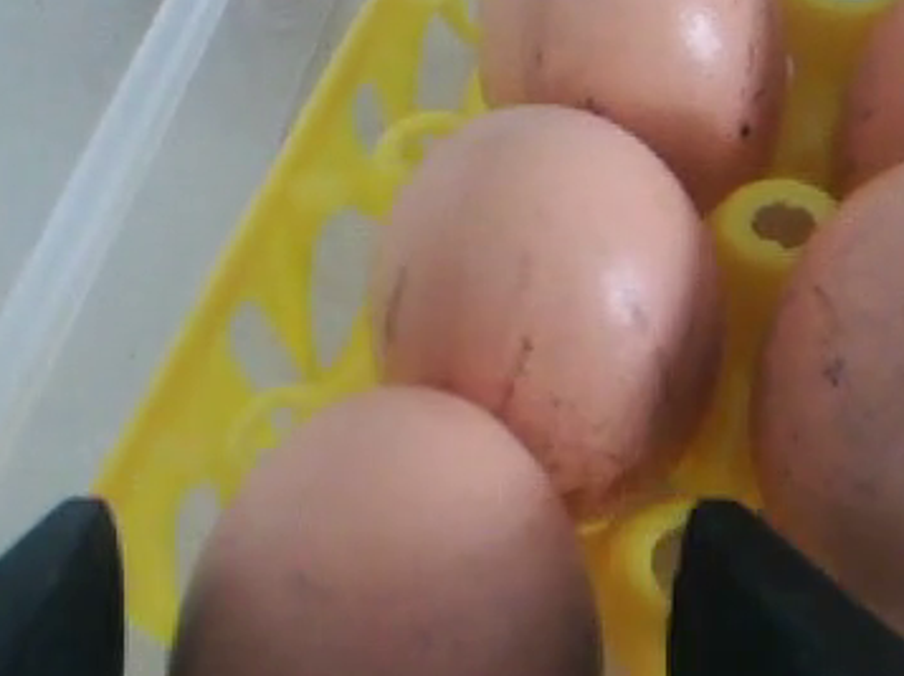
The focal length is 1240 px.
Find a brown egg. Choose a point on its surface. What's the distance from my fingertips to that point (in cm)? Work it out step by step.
Where the fingertips would meet: pixel (403, 585), depth ≈ 12.0 cm
Brown egg: pixel (388, 674), depth ≈ 10.1 cm
Forward = object depth - fingertip depth = 10.1 - 12.0 = -1.9 cm
Right of the fingertips ≈ -0.1 cm
Down from the fingertips ≈ 0.2 cm
Distance = sqrt(forward^2 + right^2 + down^2) = sqrt((-1.9)^2 + (-0.1)^2 + 0.2^2) = 1.9 cm
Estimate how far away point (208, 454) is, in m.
0.171
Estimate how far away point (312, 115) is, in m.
0.197
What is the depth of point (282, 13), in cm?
24.9
